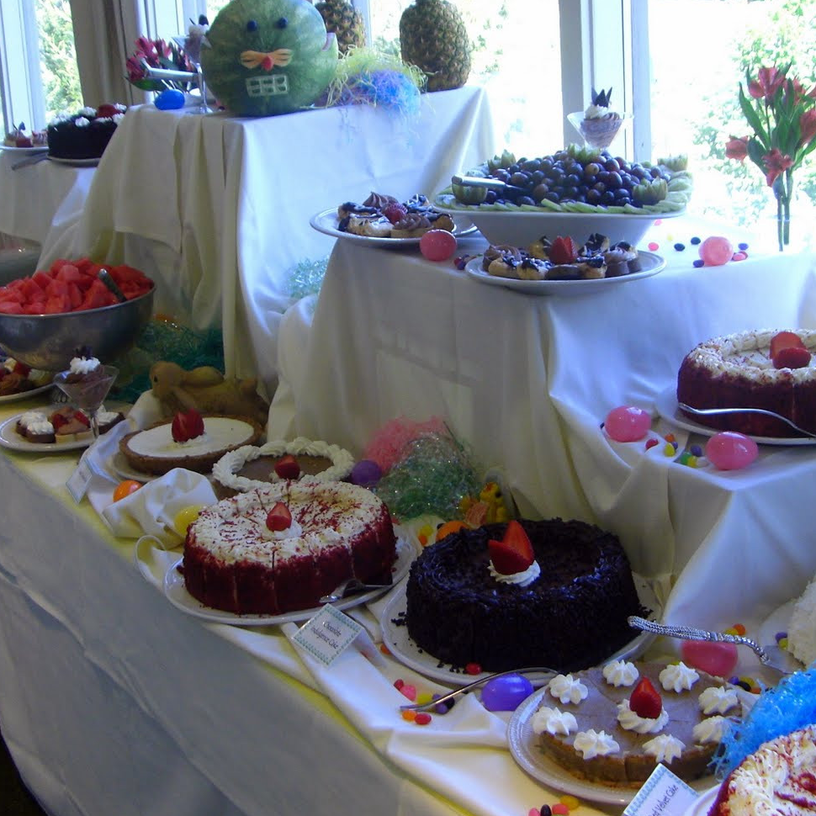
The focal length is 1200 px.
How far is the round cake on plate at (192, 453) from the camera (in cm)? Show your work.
Opposite edges: (122, 454), (259, 434)
Actual span ≈ 21.1 cm
Apparent span = sqrt((259 - 122)^2 + (454 - 434)^2) = 138 px
Distance from the camera = focal length * actual span / apparent span = 1200 * 21.1 / 138 = 183.5 cm
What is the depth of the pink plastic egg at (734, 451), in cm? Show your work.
Opposite edges: (704, 451), (758, 451)
Actual span ≈ 5.7 cm
Apparent span = 758 - 704 = 54 px
Distance from the camera = focal length * actual span / apparent span = 1200 * 5.7 / 54 = 126.7 cm
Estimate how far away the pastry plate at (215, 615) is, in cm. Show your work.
Opposite edges: (136, 560), (414, 558)
Actual span ≈ 32.8 cm
Apparent span = sqrt((414 - 136)^2 + (560 - 558)^2) = 278 px
Distance from the camera = focal length * actual span / apparent span = 1200 * 32.8 / 278 = 141.6 cm
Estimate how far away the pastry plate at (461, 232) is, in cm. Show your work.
Opposite edges: (310, 220), (482, 238)
Actual span ≈ 25.2 cm
Apparent span = sqrt((482 - 310)^2 + (238 - 220)^2) = 173 px
Distance from the camera = focal length * actual span / apparent span = 1200 * 25.2 / 173 = 174.8 cm
